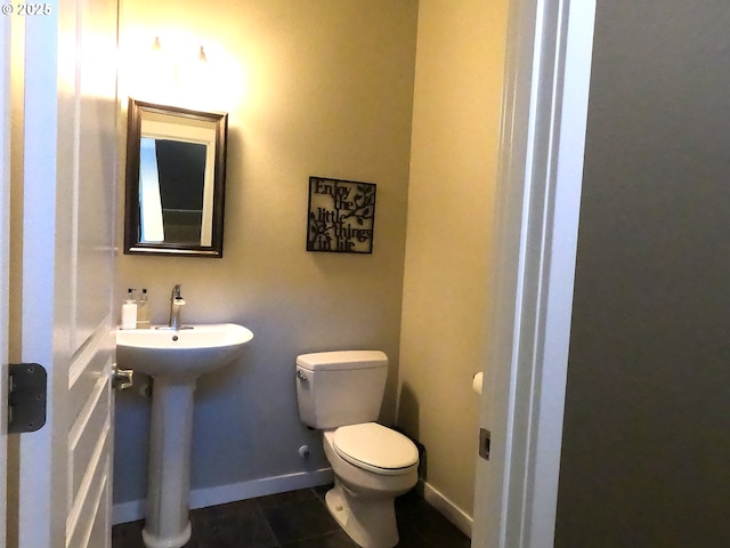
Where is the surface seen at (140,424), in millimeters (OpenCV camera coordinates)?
(-984, 658, 2047)

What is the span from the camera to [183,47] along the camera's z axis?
199 cm

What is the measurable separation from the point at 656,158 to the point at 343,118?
177cm

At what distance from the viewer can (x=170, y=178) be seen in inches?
79.9

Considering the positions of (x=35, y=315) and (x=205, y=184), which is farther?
(x=205, y=184)

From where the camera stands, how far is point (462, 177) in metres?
2.18

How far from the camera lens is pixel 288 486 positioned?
2381 millimetres

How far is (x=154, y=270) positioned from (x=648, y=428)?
187 centimetres

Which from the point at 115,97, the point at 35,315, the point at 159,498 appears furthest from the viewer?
the point at 159,498

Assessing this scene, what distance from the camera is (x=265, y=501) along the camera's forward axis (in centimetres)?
228

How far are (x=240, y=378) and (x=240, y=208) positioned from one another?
0.81 meters

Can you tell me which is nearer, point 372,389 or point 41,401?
point 41,401

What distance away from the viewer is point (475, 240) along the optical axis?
2092mm

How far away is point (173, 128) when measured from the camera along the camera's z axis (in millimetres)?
2018

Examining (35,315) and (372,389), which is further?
(372,389)

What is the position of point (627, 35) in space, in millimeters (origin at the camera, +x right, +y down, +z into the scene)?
(446, -404, 792)

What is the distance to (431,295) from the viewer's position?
2400mm

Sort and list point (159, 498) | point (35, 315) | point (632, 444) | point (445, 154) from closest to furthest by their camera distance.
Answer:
point (35, 315) < point (632, 444) < point (159, 498) < point (445, 154)

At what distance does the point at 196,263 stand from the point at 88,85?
1.37 metres

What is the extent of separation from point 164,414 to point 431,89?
1.99 metres

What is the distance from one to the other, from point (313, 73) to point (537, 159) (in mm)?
1818

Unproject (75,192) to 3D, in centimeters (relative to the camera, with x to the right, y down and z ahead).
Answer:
(-44, -12, 71)

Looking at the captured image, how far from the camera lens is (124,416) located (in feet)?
6.65
